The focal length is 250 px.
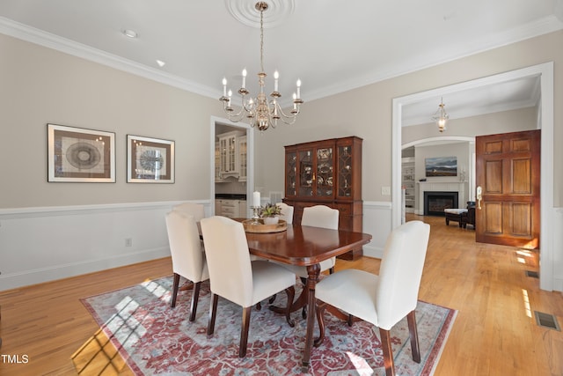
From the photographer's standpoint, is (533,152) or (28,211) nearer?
(28,211)

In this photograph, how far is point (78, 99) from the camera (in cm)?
315

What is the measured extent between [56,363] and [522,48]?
501cm

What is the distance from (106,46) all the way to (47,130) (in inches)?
48.6

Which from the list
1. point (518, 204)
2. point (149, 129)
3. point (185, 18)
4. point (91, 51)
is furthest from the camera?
point (518, 204)

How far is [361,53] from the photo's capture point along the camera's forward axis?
10.8 feet

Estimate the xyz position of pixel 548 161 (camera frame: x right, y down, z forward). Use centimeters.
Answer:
(278, -28, 264)

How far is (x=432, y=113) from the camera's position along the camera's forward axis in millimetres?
6191

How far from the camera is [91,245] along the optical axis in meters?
3.27

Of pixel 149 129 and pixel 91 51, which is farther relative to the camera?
pixel 149 129

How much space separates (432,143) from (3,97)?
10107mm

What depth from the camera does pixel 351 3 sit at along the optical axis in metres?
2.37

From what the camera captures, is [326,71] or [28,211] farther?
[326,71]

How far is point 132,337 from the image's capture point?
1.88 metres

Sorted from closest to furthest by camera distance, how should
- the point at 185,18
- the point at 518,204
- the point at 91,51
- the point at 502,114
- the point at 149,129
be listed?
the point at 185,18 → the point at 91,51 → the point at 149,129 → the point at 518,204 → the point at 502,114

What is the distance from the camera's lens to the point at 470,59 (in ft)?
10.2

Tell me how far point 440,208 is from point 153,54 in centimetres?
943

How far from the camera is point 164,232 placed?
3971 mm

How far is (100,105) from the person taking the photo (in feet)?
10.9

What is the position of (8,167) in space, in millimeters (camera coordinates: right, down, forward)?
(-2932, -217, 2721)

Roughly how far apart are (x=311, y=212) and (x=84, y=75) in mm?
3313

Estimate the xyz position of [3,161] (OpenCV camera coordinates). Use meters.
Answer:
(-2.96, -0.28, 2.69)

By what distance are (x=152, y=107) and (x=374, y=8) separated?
3.21 meters
